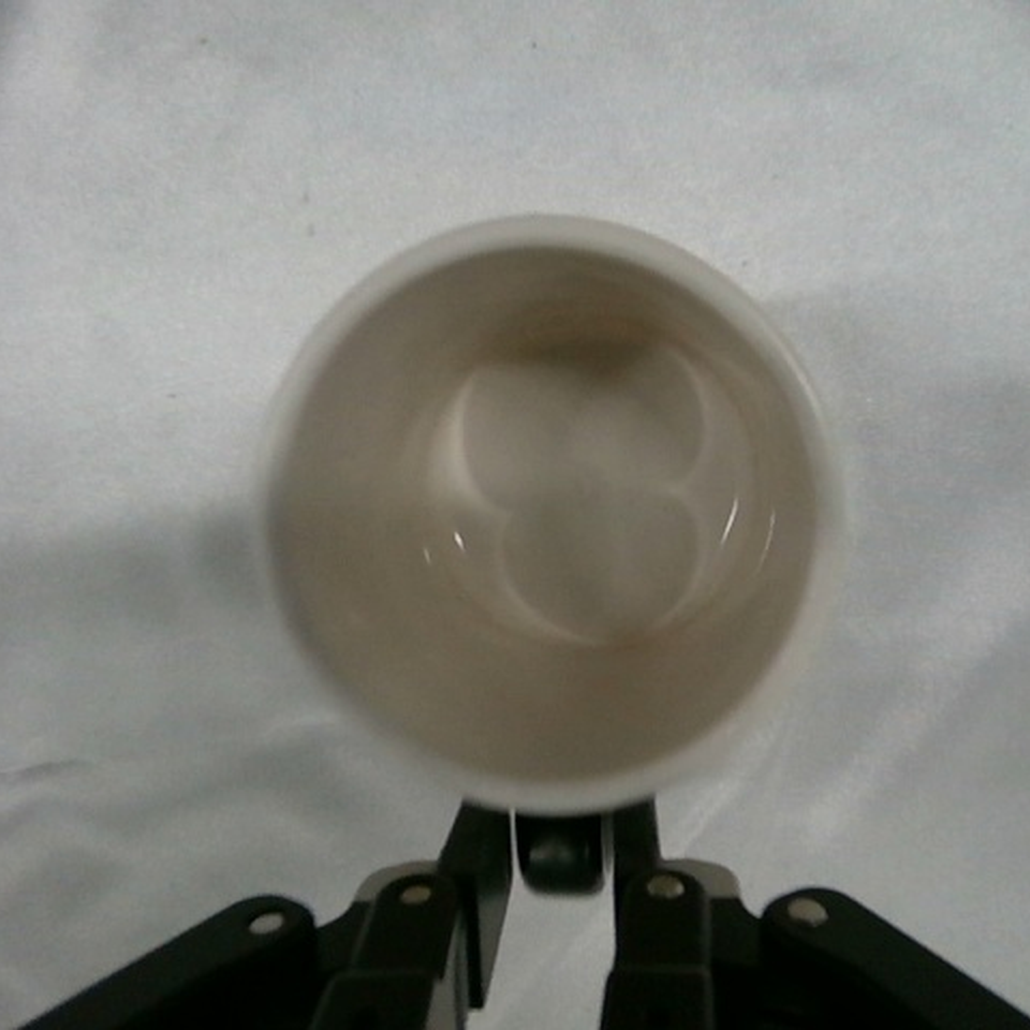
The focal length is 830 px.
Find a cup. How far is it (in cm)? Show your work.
Pixel: (554, 526)
Edge pixels: (342, 302), (764, 711)
Size in pixels = sqrt((764 - 342)^2 + (711 - 302)^2) = 588 px
Actual size: about 14.7 cm
Distance from the camera = focal length * actual size / size in pixels = 830 * 14.7 / 588 = 20.8 cm
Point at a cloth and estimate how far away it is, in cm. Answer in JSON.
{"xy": [1007, 215], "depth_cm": 20.0}
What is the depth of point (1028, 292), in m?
0.202
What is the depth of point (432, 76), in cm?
20.5
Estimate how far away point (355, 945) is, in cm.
10.9
